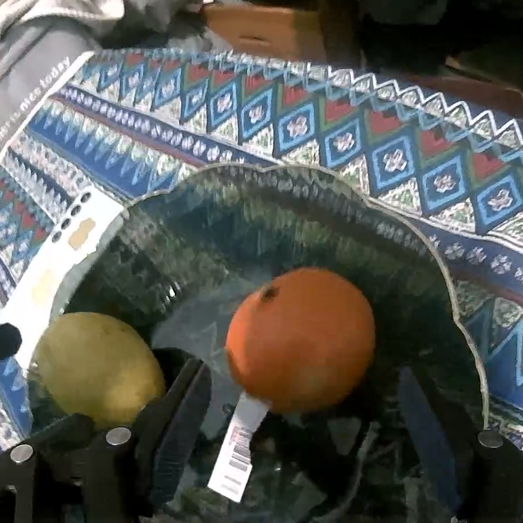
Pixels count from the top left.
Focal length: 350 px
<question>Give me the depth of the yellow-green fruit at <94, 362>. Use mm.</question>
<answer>Maybe 155 millimeters.</answer>
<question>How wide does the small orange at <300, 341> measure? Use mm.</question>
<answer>The small orange at <300, 341>: about 59 millimeters.</answer>
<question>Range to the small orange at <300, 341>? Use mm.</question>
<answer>Estimated at 123 millimeters.</answer>
